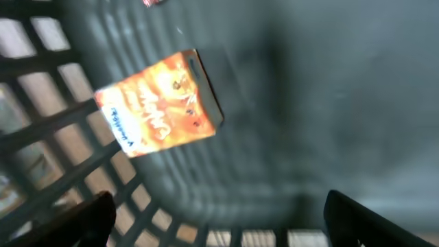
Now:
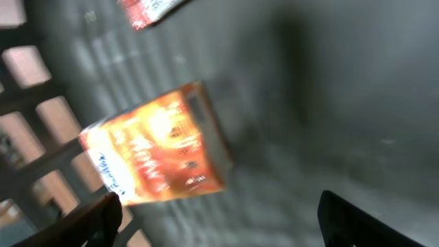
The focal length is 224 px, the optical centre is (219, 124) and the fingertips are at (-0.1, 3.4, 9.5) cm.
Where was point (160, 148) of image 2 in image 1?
[165, 100]
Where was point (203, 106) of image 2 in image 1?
[199, 66]
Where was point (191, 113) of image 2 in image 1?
[189, 70]
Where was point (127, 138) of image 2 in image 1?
[137, 94]
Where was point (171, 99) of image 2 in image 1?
[174, 60]
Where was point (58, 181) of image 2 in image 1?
[76, 132]
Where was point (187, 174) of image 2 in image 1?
[186, 121]
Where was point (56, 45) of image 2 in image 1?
[74, 19]
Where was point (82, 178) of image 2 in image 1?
[95, 132]
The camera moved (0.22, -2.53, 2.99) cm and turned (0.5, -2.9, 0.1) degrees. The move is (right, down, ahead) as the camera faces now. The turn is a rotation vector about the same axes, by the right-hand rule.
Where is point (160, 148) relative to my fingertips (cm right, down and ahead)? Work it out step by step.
Same point in image 1: (165, 100)
Lens distortion: small
Without the rotation = (165, 100) rotated by (-0.5, 2.9, -0.1) degrees = (177, 102)
Shift in y = 102 − 148 = -46 px
Pixels from centre = 102 − 124 = -22 px
Depth = (focal length × move down − pixels from centre × move ahead) / shift = (224 × (-2.53) − (-22) × 2.99) / (-46) = (-566.72 − (-65.78)) / (-46) = -500.94 / (-46) = 10.9 cm
Right of the camera = (x − centre x) × depth / focal length = (160 − 219) × 10.9 / 224 = -2.9 cm
Down from the camera = (y − centre y) × depth / focal length = (148 − 124) × 10.9 / 224 = 1.2 cm
Offset = (right, down, depth) − fingertips = (-2.9, 1.2, 10.9) − (-0.1, 3.4, 9.5) = (-2.8, -2.2, 1.4) cm
Between the fingers? no
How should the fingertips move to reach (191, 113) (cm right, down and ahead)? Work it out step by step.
Same point in image 1: (189, 70)
Lens distortion: small
Without the rotation = (189, 70) rotated by (-0.5, 2.9, -0.1) degrees = (200, 72)
Shift in y = 72 − 113 = -41 px
Pixels from centre = 72 − 124 = -52 px
Depth = (focal length × move down − pixels from centre × move ahead) / shift = (224 × (-2.53) − (-52) × 2.99) / (-41) = (-566.72 − (-155.48)) / (-41) = -411.24 / (-41) = 10.0 cm
Right of the camera = (x − centre x) × depth / focal length = (191 − 219) × 10.0 / 224 = -1.2 cm
Down from the camera = (y − centre y) × depth / focal length = (113 − 124) × 10.0 / 224 = -0.5 cm
Offset = (right, down, depth) − fingertips = (-1.2, -0.5, 10.0) − (-0.1, 3.4, 9.5) = (-1.1, -3.9, 0.5) cm
Between the fingers? no
